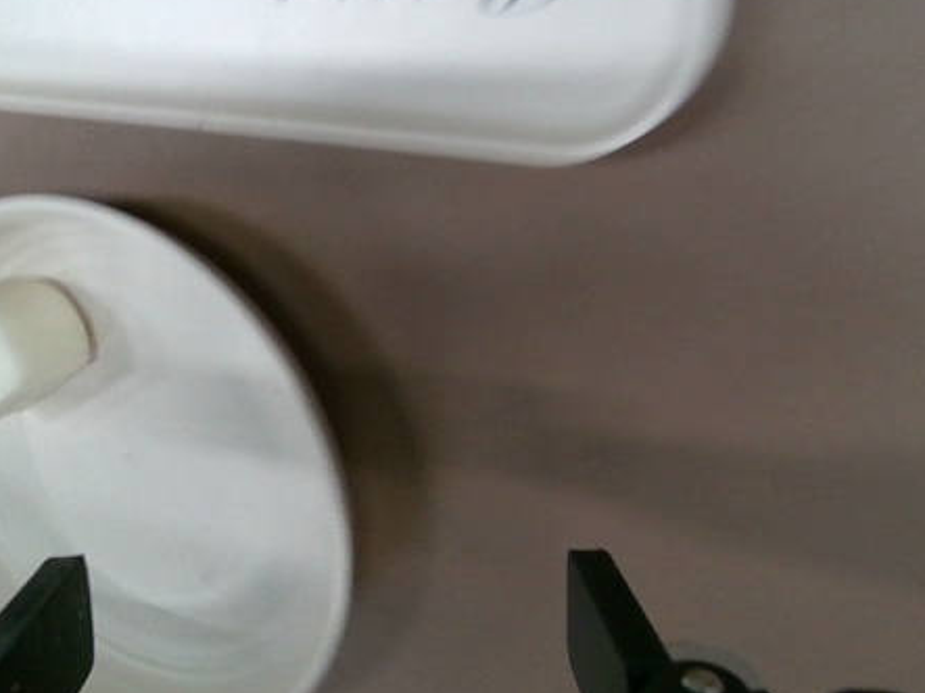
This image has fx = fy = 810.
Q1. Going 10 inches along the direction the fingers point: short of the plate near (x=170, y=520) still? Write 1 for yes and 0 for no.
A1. 0

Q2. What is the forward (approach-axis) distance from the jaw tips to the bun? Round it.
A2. 4 inches.

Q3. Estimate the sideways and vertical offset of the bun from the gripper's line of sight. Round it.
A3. 4 inches left / 1 inch up.

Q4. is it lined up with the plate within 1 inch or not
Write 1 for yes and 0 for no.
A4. 0

